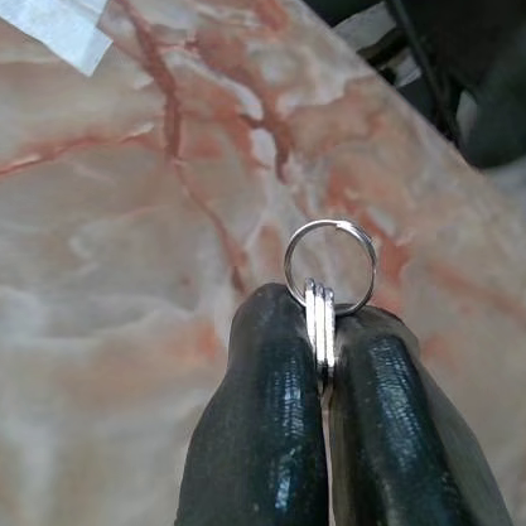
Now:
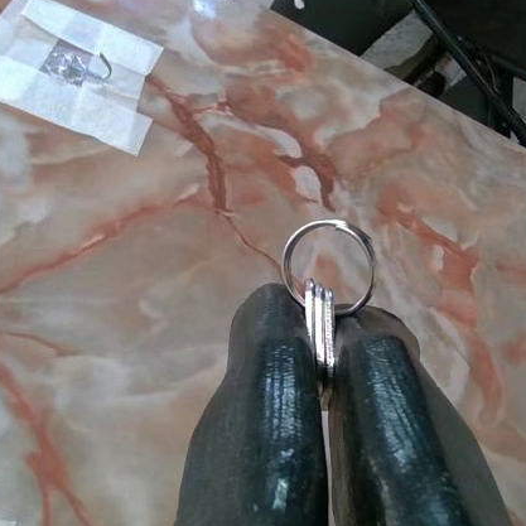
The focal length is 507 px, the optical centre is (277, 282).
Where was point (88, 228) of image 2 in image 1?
[23, 145]
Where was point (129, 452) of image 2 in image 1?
[37, 397]
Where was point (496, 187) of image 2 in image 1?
[435, 191]
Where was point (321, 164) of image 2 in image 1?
[280, 132]
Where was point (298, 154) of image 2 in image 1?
[259, 116]
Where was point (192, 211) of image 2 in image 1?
[141, 151]
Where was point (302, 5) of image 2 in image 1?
out of view
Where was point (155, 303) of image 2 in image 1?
[88, 242]
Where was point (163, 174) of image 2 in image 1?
[115, 104]
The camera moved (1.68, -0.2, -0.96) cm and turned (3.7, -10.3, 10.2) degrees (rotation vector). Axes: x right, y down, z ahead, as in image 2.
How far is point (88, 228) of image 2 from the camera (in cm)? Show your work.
In image 1: (23, 145)
Lens distortion: small
Without the rotation = (23, 145) rotated by (-3.7, 10.3, -10.2) degrees = (115, 223)
Shift in x = 115 - 88 = 27 px
Pixels from centre = 115 - 277 = -162 px
Depth = (focal length × move right - pixels from centre × move ahead) / shift = (507 × 1.68 - (-162) × (-0.96)) / 27 = (851.76 - 155.52) / 27 = 696.24 / 27 = 25.8 cm
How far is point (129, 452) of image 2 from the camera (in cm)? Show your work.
In image 1: (37, 397)
Lens distortion: small
Without the rotation = (37, 397) rotated by (-3.7, 10.3, -10.2) degrees = (162, 455)
Shift in x = 162 - 129 = 33 px
Pixels from centre = 162 - 277 = -115 px
Depth = (focal length × move right - pixels from centre × move ahead) / shift = (507 × 1.68 - (-115) × (-0.96)) / 33 = (851.76 - 110.4) / 33 = 741.36 / 33 = 22.5 cm
